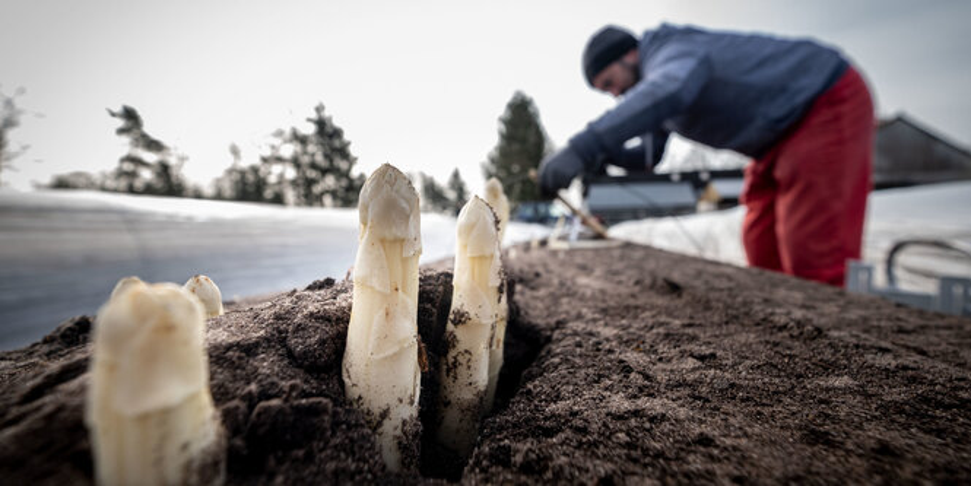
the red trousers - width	0.4 metres
